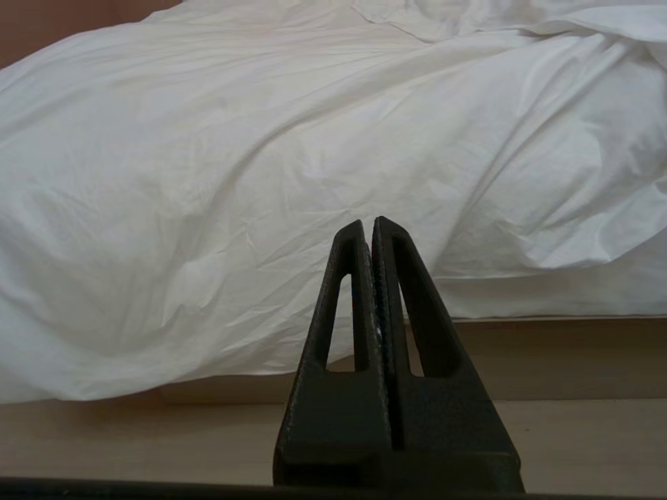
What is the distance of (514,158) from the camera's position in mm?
474

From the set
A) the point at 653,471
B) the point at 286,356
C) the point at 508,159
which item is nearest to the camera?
the point at 508,159

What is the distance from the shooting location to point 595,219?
1.630 ft

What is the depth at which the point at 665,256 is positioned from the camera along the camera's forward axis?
56.9 centimetres

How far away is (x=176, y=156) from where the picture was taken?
0.500 metres

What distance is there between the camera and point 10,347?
0.573m

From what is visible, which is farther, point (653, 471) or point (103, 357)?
point (653, 471)

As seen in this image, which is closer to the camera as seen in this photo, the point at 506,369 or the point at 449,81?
the point at 449,81

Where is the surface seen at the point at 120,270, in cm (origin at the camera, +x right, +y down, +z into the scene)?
(-24.4, 2.3, 51.3)

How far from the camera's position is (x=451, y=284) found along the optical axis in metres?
0.573

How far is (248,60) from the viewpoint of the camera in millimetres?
578

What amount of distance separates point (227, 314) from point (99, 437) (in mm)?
529

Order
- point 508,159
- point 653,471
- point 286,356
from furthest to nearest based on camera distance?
point 653,471, point 286,356, point 508,159

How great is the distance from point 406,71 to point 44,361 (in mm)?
584

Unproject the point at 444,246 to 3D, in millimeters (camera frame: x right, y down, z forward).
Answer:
(115, -4, 474)

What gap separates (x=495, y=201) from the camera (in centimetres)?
48.2

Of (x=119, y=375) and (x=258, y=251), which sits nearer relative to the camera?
(x=258, y=251)

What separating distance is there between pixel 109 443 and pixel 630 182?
0.918 meters

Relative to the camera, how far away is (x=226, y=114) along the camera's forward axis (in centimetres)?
51.5

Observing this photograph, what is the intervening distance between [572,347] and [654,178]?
405 millimetres

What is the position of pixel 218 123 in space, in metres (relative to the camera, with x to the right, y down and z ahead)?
(-0.130, -0.142, 0.509)

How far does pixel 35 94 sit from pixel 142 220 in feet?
0.868

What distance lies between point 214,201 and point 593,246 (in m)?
0.419
